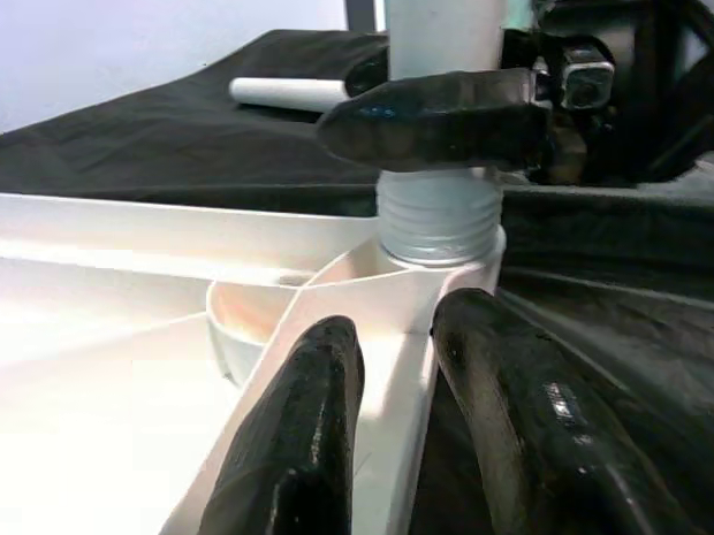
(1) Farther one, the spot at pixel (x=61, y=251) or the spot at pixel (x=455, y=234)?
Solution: spot at pixel (x=61, y=251)
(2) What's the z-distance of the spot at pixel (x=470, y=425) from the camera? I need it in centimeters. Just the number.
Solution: 9.0
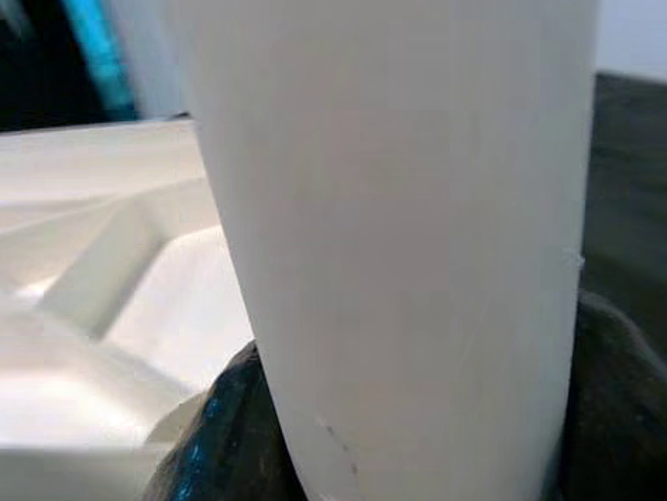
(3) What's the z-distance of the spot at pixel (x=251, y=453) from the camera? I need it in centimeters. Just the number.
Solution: 6.1
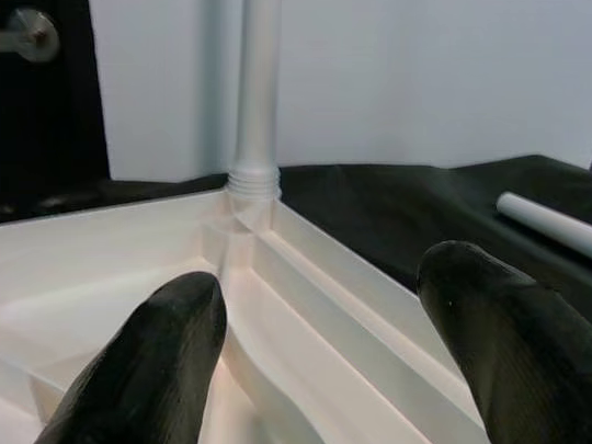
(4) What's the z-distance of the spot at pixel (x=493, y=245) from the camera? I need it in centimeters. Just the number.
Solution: 46.0
